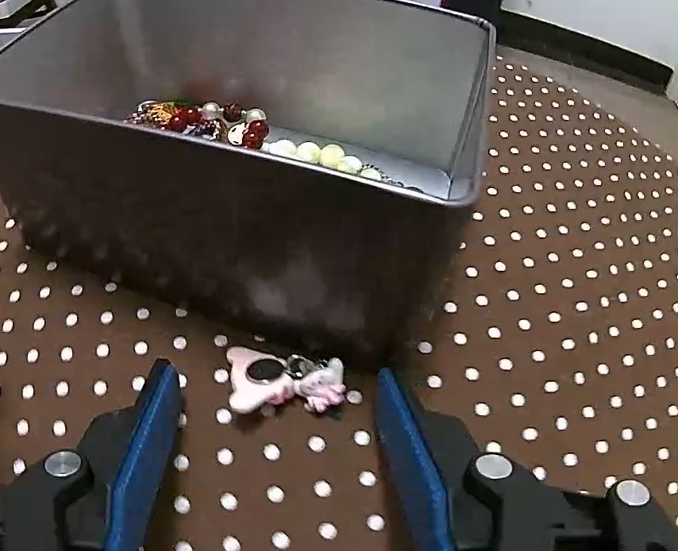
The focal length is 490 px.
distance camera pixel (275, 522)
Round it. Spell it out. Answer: Eleven centimetres.
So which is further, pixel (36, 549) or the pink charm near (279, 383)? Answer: The pink charm near (279, 383).
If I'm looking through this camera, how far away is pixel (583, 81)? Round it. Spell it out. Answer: One hundred seventy-five centimetres.
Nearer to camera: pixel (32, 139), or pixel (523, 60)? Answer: Pixel (32, 139).
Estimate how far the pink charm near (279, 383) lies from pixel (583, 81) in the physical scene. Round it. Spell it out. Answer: Two hundred ten centimetres.
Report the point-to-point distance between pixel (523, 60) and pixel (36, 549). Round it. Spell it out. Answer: Two hundred eleven centimetres.
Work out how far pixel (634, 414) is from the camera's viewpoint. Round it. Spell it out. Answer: Fourteen centimetres.
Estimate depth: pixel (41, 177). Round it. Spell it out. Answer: Twelve centimetres.
